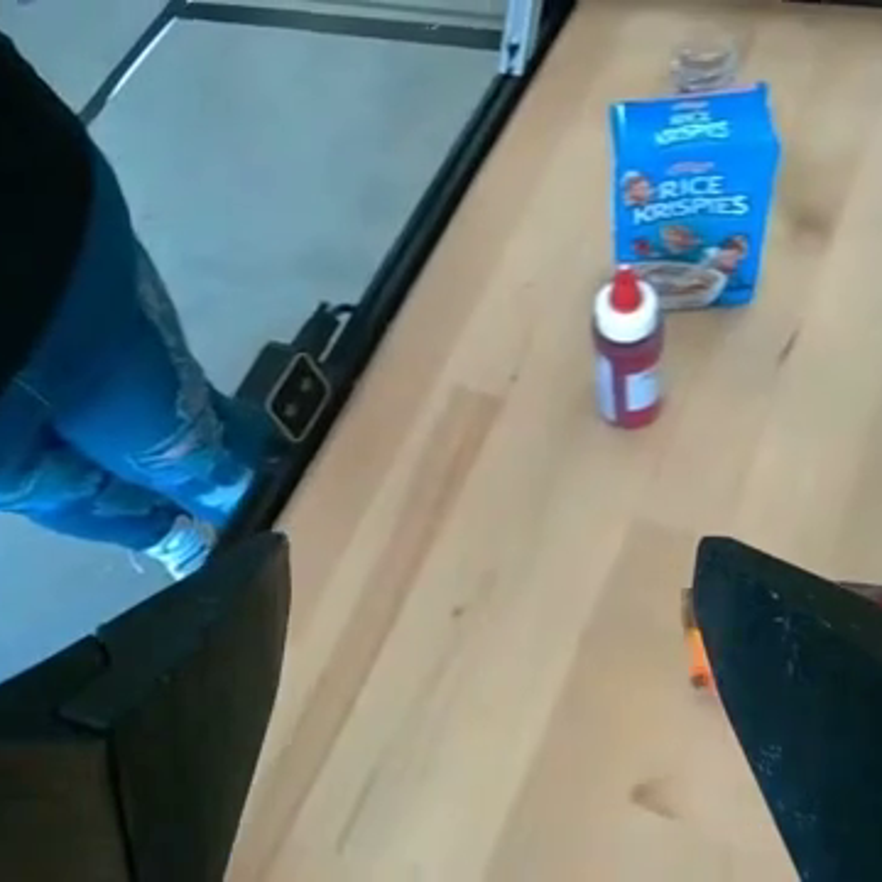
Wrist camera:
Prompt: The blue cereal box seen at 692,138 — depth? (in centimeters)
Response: 36.6 centimetres

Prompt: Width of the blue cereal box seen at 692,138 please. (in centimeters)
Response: 7.4 centimetres

